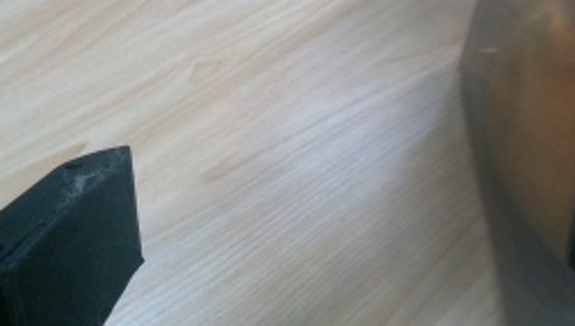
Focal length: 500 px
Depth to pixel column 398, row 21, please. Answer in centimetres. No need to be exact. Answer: 30
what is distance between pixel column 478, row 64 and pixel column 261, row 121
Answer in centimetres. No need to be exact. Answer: 12
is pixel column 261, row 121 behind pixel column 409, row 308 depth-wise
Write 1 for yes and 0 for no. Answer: 1
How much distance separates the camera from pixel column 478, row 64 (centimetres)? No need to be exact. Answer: 26
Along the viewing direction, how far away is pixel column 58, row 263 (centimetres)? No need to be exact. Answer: 7
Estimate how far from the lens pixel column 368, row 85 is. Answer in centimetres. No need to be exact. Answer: 27
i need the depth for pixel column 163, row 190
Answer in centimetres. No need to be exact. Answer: 24
